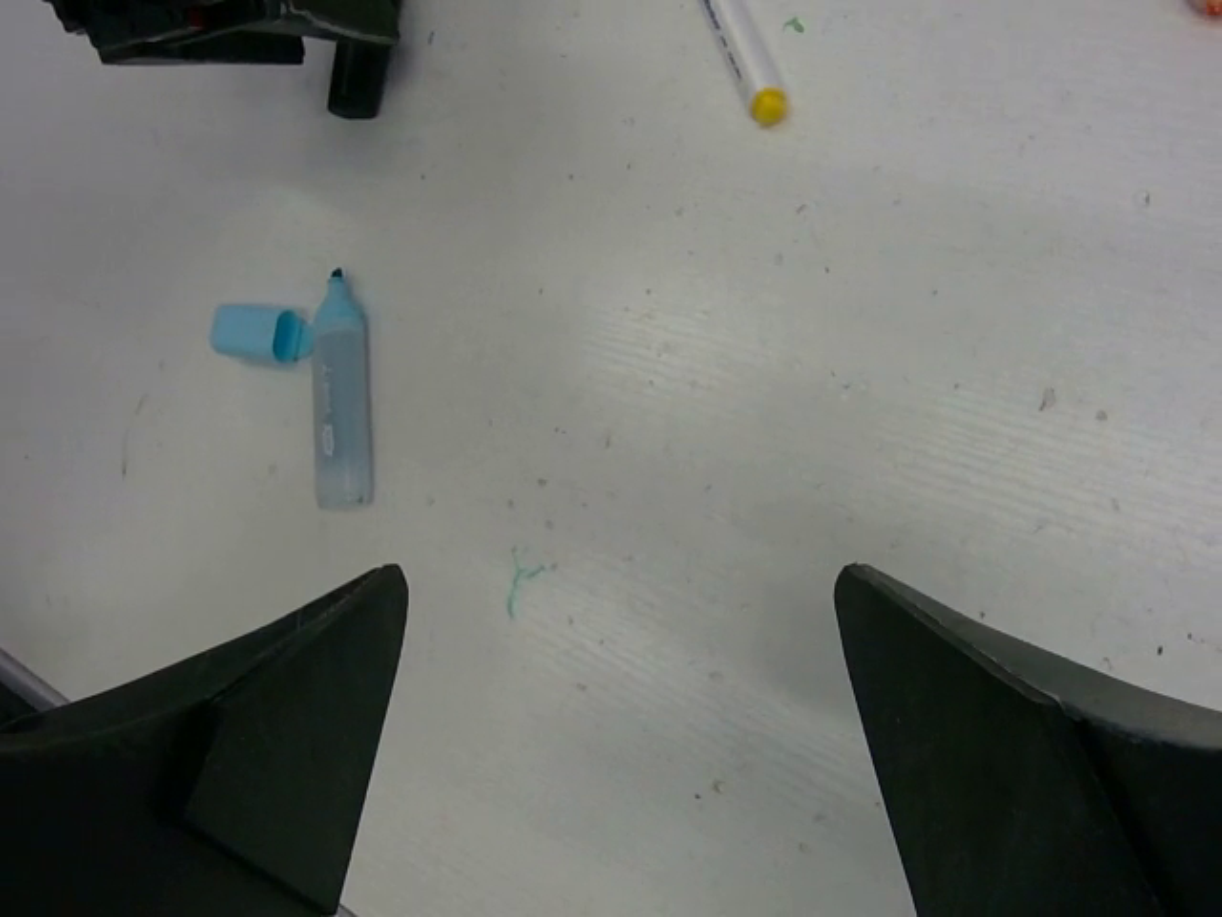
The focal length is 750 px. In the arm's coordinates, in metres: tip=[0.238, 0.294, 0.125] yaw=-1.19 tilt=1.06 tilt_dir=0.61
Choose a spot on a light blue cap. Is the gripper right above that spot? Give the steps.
Light blue cap: at (270, 335)
Spot straight below the gripper: (747, 567)
Error right in the image ≈ -0.198 m
Error up in the image ≈ 0.098 m
Image right, in the arm's axes = (cos(yaw), sin(yaw)) = (cos(-1.19), sin(-1.19)) = (0.372, -0.928)
Image up, in the arm's axes = (-sin(yaw), cos(yaw)) = (0.928, 0.372)
Move = error right × image right + error up × image up = -0.198 × (0.372, -0.928) + 0.098 × (0.928, 0.372) = (0.017, 0.220) m
Target = tip + move = (0.238, 0.294) + (0.017, 0.220) = (0.255, 0.514) m
Length of the move = √(0.017² + 0.220²) = 0.221 m
Lined up (within 0.02 m)? 0.221 ≥ 0.02, so no
